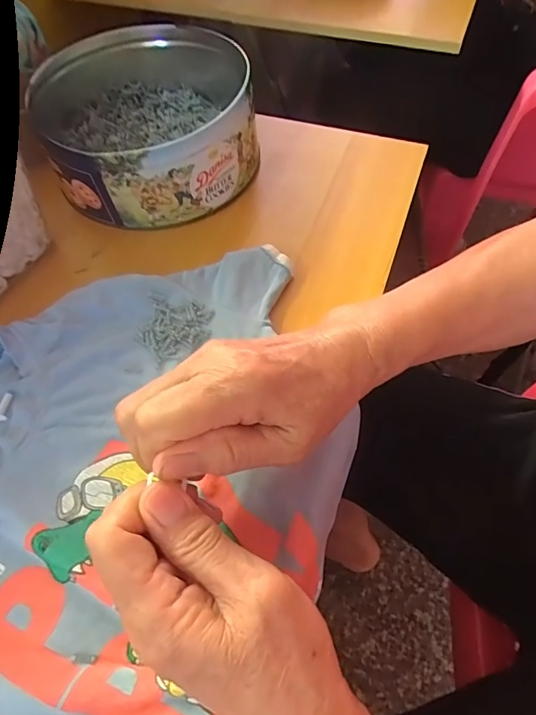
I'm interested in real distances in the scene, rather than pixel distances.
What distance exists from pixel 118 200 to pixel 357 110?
605 millimetres

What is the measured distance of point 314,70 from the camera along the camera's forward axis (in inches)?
28.36

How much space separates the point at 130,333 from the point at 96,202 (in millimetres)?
126

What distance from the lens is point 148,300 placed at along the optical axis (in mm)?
329

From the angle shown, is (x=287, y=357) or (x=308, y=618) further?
(x=287, y=357)

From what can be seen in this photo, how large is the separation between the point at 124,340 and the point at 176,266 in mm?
118

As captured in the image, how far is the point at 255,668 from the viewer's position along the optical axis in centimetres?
16.4

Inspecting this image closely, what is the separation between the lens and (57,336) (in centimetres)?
31.4

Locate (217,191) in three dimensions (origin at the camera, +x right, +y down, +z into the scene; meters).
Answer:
(-0.043, -0.140, 0.377)

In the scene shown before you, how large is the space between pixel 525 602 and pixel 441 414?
15.4 centimetres

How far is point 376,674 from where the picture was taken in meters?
0.65

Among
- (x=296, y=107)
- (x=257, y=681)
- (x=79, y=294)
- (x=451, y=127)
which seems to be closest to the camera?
(x=257, y=681)

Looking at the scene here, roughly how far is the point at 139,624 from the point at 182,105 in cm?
45.9

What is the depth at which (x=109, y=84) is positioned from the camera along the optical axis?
0.46 m

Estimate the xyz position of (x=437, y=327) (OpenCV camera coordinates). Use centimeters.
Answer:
(9.4, -1.7, 24.8)

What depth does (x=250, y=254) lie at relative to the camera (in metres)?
0.34

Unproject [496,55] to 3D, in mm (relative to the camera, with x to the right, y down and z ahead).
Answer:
(332, -438, 645)

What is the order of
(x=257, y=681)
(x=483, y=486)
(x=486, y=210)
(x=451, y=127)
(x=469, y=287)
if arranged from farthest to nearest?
(x=486, y=210) > (x=451, y=127) > (x=483, y=486) > (x=469, y=287) > (x=257, y=681)

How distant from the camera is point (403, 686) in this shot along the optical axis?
641 millimetres

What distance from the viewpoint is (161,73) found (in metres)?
0.46

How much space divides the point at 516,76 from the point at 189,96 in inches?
20.39

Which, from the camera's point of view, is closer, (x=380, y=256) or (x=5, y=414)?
(x=5, y=414)

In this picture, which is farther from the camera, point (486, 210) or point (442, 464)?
point (486, 210)
